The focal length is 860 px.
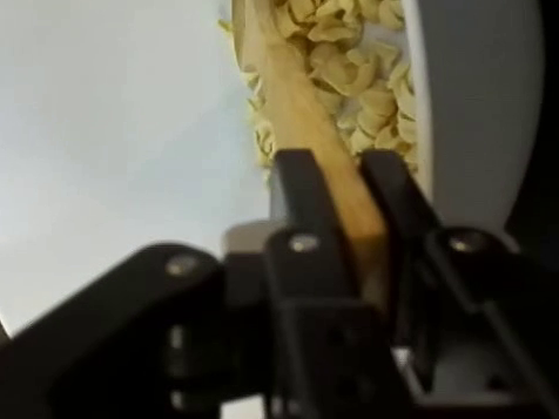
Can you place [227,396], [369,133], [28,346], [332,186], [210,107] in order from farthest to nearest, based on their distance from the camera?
1. [210,107]
2. [369,133]
3. [332,186]
4. [227,396]
5. [28,346]

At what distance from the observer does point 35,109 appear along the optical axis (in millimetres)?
398

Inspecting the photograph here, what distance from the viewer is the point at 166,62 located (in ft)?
1.39

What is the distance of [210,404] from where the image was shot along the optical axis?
4.98 inches

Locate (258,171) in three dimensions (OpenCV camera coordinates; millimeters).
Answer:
(-11, -19, 433)

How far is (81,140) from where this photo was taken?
0.41m

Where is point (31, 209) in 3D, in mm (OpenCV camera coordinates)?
(-117, 0, 396)

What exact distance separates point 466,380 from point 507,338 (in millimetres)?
16

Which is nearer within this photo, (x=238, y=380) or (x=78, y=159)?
(x=238, y=380)

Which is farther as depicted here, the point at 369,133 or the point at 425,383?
the point at 369,133

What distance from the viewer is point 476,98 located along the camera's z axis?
19.6cm

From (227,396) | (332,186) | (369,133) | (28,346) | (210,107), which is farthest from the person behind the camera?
(210,107)

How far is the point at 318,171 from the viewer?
15.8 cm

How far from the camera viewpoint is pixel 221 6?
42.6cm

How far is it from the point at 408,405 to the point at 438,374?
0.141ft

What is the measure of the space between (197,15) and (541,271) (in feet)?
1.06

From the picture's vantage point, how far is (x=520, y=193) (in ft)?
1.19

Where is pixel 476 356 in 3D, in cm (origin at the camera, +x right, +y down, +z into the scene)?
(2.4, 1.8, 11.4)

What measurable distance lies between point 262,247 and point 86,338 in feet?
0.14

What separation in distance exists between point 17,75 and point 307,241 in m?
0.30

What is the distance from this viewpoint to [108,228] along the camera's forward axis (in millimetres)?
409

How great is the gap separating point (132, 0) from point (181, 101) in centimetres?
5.6

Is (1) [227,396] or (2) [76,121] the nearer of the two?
(1) [227,396]
